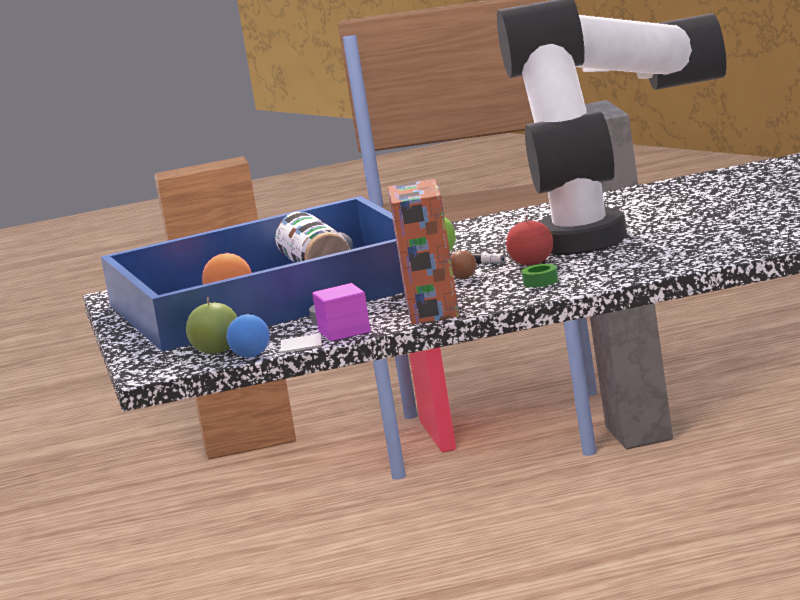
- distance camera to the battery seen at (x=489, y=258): 4.23 meters.
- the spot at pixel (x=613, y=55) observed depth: 4.39 meters.
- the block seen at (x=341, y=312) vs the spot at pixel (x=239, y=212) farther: The spot at pixel (x=239, y=212).
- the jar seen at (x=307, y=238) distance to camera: 4.24 meters.
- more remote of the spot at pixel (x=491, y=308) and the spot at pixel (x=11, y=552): The spot at pixel (x=11, y=552).
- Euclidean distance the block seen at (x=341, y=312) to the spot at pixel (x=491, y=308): 0.20 meters.
